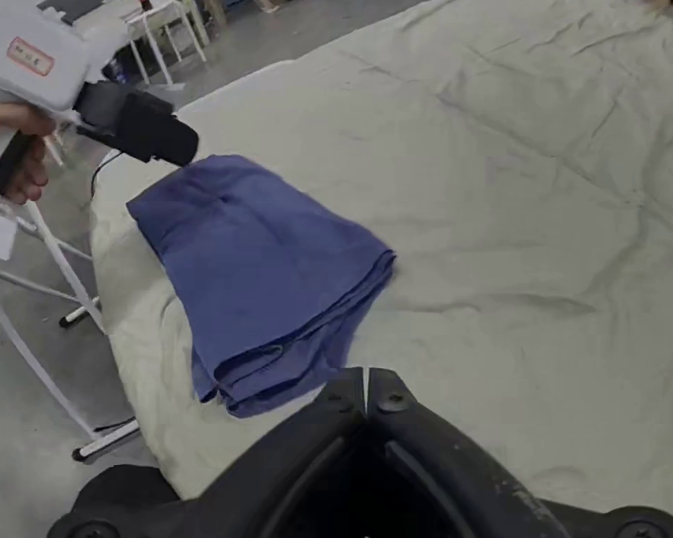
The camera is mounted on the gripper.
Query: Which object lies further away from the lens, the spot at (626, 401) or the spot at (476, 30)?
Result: That would be the spot at (476, 30).
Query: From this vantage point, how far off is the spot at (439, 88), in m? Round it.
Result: It's about 0.47 m away.
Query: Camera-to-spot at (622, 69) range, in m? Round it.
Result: I'd estimate 0.41 m.
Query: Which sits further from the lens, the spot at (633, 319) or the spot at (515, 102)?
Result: The more distant is the spot at (515, 102).
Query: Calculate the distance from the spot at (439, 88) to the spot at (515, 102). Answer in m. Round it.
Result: I'd say 0.10 m.
